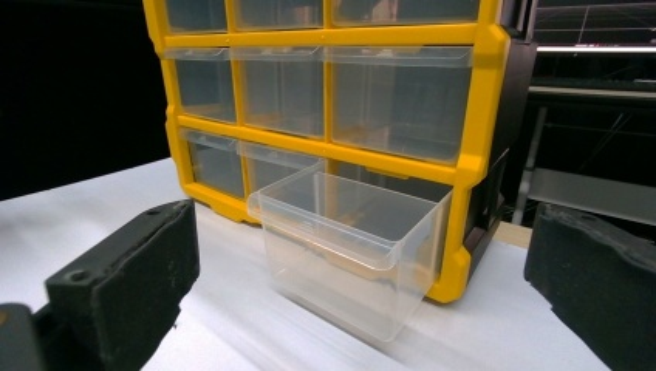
Is the point at (433, 354) more distant from the camera than 15 cm? Return a boolean. Answer: True
What's the range from the camera to the point at (167, 90)? Measure in centimeters. Answer in a sentence. Answer: It's about 43.1 cm away.
closer one? the point at (186, 354) / the point at (579, 194)
Tell me briefly. Answer: The point at (186, 354), it seems.
From the camera, how far is the point at (56, 201)? Measure in centimeters. Answer in a sentence. Answer: The point at (56, 201) sits about 48.4 cm away.
